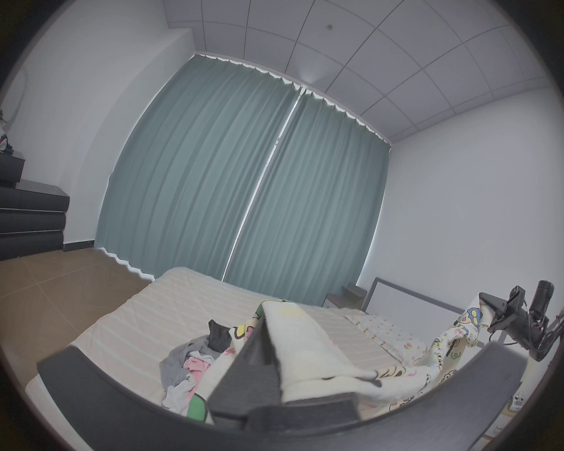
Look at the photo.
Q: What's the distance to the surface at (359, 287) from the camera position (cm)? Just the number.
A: 173
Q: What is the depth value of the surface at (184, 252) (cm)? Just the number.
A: 136
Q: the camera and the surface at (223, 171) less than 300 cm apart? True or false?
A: true
